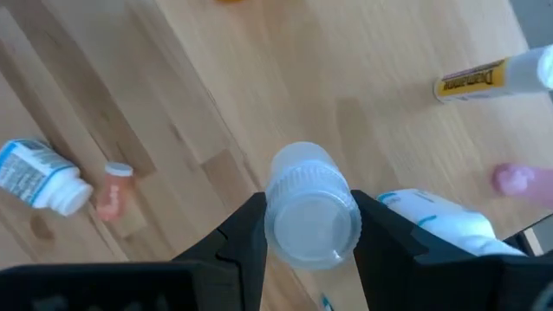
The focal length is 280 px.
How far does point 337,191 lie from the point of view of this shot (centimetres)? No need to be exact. 9 centimetres
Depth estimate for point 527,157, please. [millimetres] 186 millimetres
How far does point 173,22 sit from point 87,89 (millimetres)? 208 millimetres
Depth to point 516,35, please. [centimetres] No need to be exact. 18 centimetres
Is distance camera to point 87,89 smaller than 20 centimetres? no
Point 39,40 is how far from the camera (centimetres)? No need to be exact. 31 centimetres
